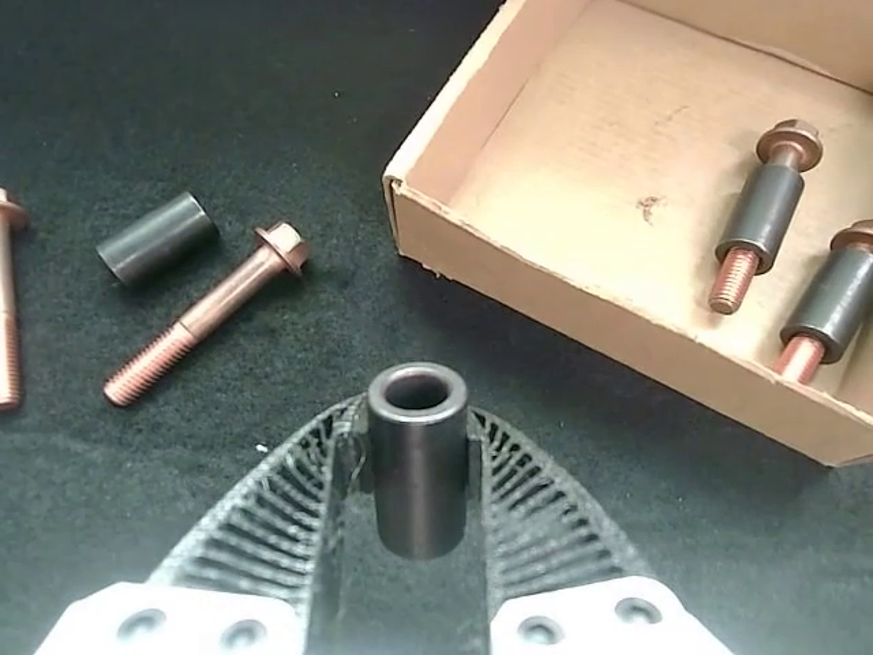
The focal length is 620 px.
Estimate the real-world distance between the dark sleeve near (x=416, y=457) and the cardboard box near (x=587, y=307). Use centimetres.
Approximately 7.9 centimetres.
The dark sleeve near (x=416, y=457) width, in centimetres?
That'd be about 1.9 centimetres.
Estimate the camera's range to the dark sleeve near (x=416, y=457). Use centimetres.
I'd say 11.3 centimetres.
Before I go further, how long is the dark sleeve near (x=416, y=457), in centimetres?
Maybe 4.0 centimetres.
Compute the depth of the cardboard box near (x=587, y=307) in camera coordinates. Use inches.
It's about 6.7 inches away.
